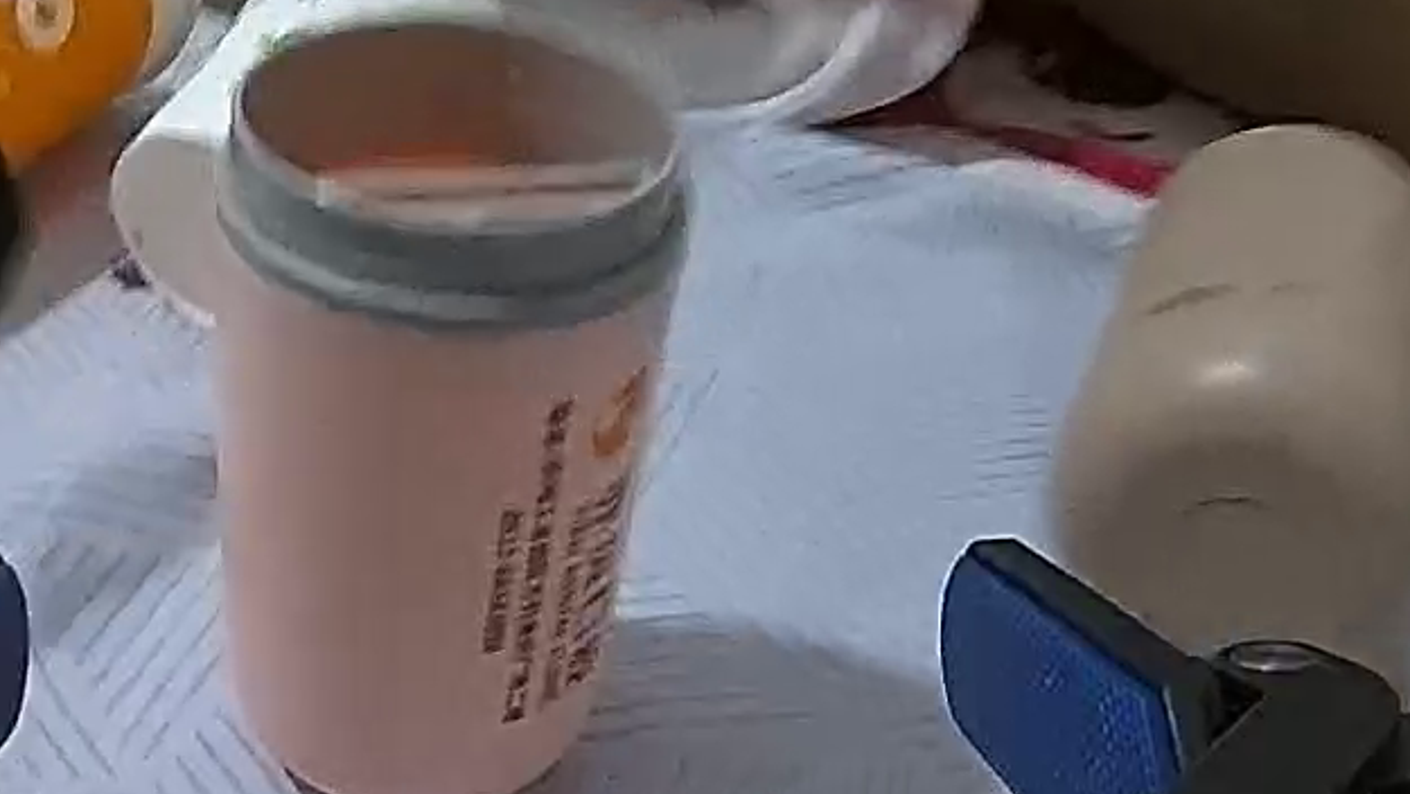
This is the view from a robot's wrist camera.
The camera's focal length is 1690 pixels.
Tell me how wide the grey lid at (x=362, y=199) is. Answer in a sentence. The real width of the grey lid at (x=362, y=199) is roughly 2.2 in.
In this picture, how far from the camera is the grey lid at (x=362, y=199)? Answer in a sentence. The grey lid at (x=362, y=199) is at a depth of 7.6 in.
How far is the beige bottle at (x=1250, y=443) from me, looking through this camera? Answer in a sentence. From where the picture was taken, the beige bottle at (x=1250, y=443) is about 10.1 in away.
Find the real distance, not the image one, between the grey lid at (x=362, y=199) and the beige bottle at (x=1250, y=443). Answer in a sentence. The estimated distance from the beige bottle at (x=1250, y=443) to the grey lid at (x=362, y=199) is 6.3 in.
